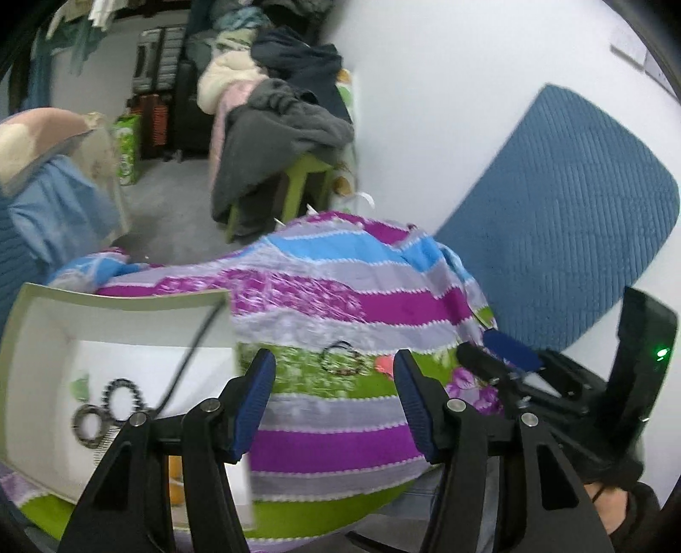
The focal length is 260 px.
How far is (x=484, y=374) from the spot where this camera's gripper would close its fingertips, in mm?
100

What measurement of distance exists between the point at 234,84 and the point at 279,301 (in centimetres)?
96.3

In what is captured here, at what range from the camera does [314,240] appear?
44.1 cm

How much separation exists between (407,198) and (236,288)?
1.811ft

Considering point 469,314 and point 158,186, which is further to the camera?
point 158,186

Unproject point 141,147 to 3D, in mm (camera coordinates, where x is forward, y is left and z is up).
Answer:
(1063, 1126, 808)

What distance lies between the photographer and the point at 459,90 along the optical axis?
0.443 m

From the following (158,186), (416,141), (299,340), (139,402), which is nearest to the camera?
(139,402)

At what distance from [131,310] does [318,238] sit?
1.061ft

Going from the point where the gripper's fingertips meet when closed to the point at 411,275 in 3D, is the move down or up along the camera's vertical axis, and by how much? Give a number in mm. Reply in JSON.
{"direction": "up", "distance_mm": 52}

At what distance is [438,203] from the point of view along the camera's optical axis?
585mm

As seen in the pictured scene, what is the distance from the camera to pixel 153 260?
786mm

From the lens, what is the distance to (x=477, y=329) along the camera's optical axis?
0.385 m

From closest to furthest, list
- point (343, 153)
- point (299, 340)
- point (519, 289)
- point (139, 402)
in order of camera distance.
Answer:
1. point (139, 402)
2. point (299, 340)
3. point (519, 289)
4. point (343, 153)

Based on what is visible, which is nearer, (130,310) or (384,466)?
(130,310)

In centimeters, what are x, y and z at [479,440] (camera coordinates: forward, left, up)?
(5.7, -4.1, -4.4)

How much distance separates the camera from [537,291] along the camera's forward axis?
34.2 centimetres

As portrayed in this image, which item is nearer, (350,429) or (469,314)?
(350,429)

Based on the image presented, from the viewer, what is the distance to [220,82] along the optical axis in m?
0.765

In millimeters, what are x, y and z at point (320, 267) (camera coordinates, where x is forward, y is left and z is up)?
(404, 22, 28)

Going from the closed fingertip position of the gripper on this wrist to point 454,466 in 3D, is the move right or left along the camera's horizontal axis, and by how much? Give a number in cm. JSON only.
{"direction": "right", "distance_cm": 3.1}

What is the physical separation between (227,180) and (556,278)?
0.887 m

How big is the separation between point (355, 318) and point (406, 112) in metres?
0.627

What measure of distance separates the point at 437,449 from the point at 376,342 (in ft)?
0.962

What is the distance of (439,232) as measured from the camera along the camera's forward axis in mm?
515

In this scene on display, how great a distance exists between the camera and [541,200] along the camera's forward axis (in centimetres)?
32.5

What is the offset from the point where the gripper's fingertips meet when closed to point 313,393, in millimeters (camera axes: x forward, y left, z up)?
(140, 23, -83)
